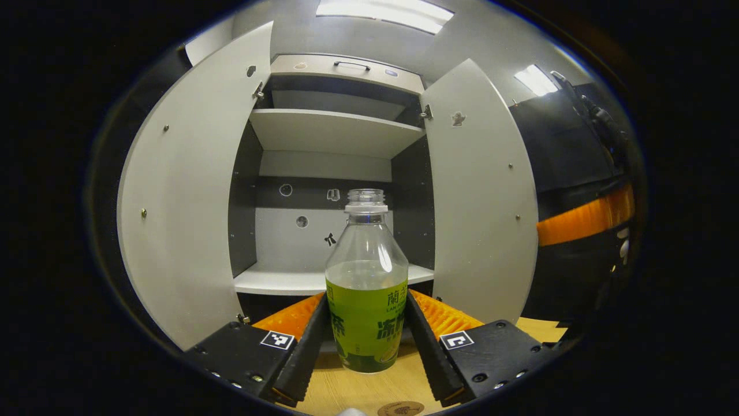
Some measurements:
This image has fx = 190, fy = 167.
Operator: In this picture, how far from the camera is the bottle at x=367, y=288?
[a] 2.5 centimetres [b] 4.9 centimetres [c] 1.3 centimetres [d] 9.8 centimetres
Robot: d
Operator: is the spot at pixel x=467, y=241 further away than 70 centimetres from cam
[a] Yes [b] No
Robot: b
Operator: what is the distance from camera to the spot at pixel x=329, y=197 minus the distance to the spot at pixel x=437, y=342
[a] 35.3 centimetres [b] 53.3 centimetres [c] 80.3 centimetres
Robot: b
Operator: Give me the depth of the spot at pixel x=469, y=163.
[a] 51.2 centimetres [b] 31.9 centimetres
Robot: b
